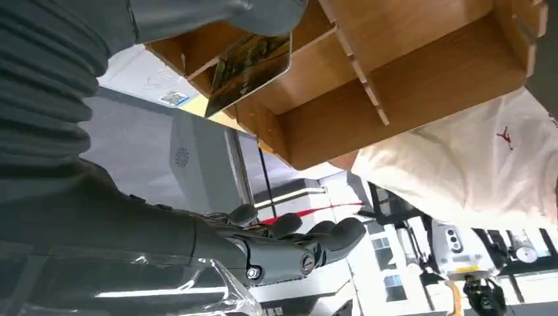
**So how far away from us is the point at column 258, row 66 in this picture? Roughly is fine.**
Roughly 15 centimeters.

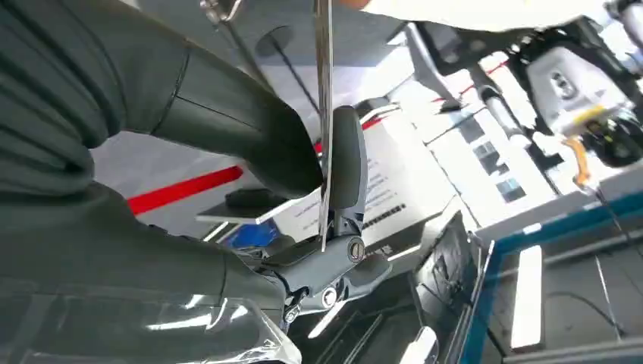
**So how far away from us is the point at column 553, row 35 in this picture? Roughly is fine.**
Roughly 147 centimeters.

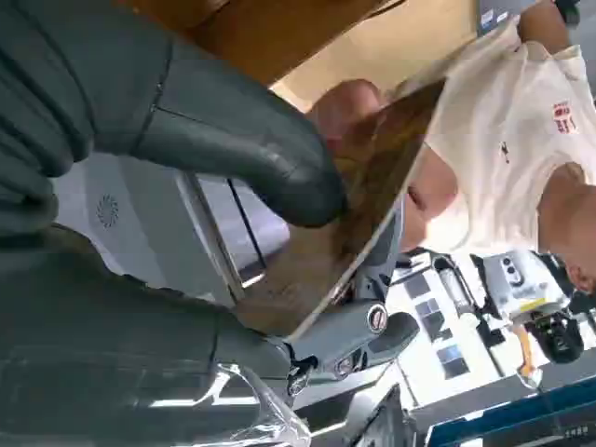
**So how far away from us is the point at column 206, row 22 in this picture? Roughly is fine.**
Roughly 27 centimeters.

